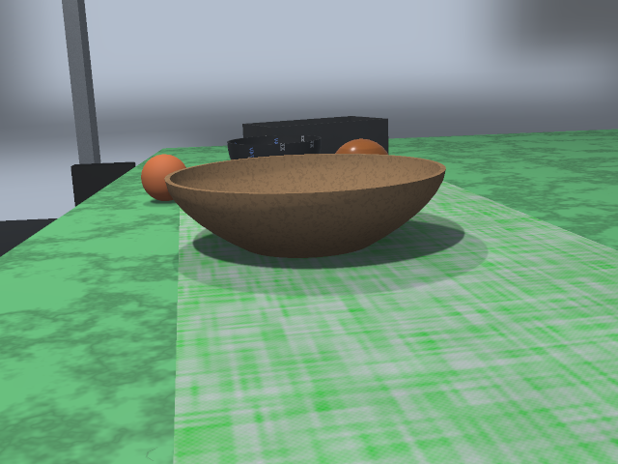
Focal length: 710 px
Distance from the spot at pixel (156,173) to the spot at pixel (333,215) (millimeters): 311 millimetres
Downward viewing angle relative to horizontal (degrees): 13 degrees
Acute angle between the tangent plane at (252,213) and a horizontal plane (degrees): 60 degrees
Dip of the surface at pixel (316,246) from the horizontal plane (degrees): 36 degrees
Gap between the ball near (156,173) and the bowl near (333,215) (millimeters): 123 millimetres
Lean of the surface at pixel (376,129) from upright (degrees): 0 degrees
